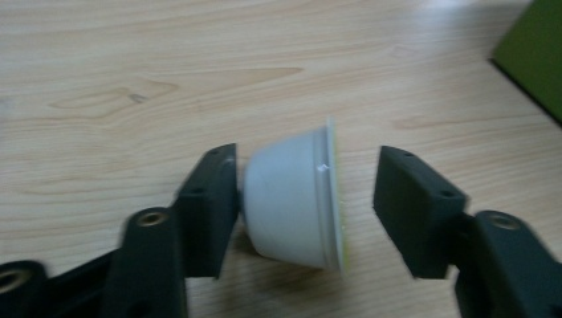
Looking at this photo, what's the depth of pixel (438, 198)? Answer in a sentence.
=> The range from the camera to pixel (438, 198) is 6.8 cm.
Looking at this photo, what's the depth of the white coffee capsule at pixel (292, 199)? Answer in a sentence.
=> The range from the camera to the white coffee capsule at pixel (292, 199) is 8.0 cm.
Looking at this photo, what's the depth of pixel (444, 105)? Answer in a sentence.
=> The range from the camera to pixel (444, 105) is 16.6 cm.
Looking at this photo, what's the depth of pixel (345, 89)? Answer in a sentence.
=> The range from the camera to pixel (345, 89) is 16.8 cm.
Looking at this photo, what's the depth of pixel (60, 150)? Answer in a sentence.
=> The range from the camera to pixel (60, 150) is 13.2 cm.
Looking at this photo, what's the depth of pixel (277, 184)? Answer in a sentence.
=> The range from the camera to pixel (277, 184) is 8.1 cm.
How far is it from pixel (528, 119) over to the white coffee capsule at pixel (292, 199)? Answer in a sentence.
=> From pixel (528, 119) to the white coffee capsule at pixel (292, 199) it is 16.6 cm.
Give me the range from the camera to pixel (528, 119). Answer in a sentence.
=> Pixel (528, 119) is at a depth of 16.4 cm.
